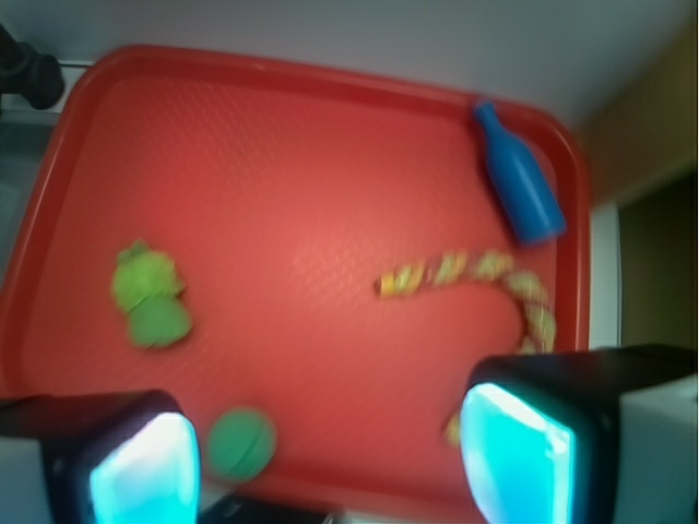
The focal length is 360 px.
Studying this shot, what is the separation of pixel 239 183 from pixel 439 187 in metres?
0.153

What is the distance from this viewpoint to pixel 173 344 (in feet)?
0.818

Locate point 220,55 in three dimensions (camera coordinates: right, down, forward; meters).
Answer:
(-0.090, -0.170, 0.280)

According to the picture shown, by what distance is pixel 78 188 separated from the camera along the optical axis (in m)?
0.265

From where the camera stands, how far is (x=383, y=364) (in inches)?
10.04

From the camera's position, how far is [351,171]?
27.8cm

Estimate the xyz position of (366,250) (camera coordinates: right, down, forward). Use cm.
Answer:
(2.5, -1.2, 26.8)

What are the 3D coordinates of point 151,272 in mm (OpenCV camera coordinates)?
(-124, 4, 245)

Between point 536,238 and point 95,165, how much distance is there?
33.7 centimetres

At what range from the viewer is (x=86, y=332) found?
24.9cm

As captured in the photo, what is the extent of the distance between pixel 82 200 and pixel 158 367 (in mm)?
140

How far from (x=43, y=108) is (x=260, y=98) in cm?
18.7

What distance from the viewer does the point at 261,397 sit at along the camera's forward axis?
24.6cm

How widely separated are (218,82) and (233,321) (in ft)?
0.630

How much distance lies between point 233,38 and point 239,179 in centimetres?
11.2

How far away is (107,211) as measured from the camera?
263mm

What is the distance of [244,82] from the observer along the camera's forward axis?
0.932ft

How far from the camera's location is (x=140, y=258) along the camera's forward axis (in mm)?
248
